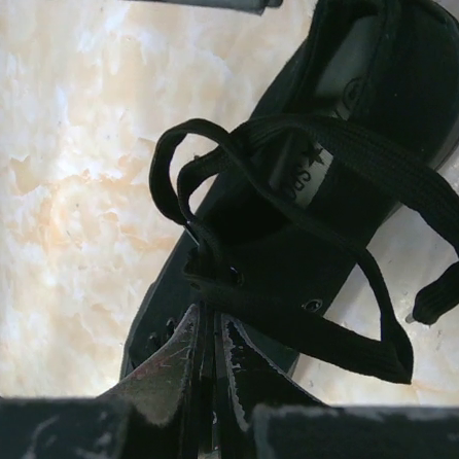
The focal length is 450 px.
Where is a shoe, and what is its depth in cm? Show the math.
Position in the image: (347, 138)
Opposite edges: (302, 352), (309, 33)
Apparent span = √((309 − 302)² + (352 − 33)²) = 319 px
Actual span ≈ 8.7 cm
Distance = focal length × actual span ÷ apparent span = 450 × 8.7 ÷ 319 = 12.3 cm
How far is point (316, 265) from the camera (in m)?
0.154
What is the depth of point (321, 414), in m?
0.033
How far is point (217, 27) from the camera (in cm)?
21.5
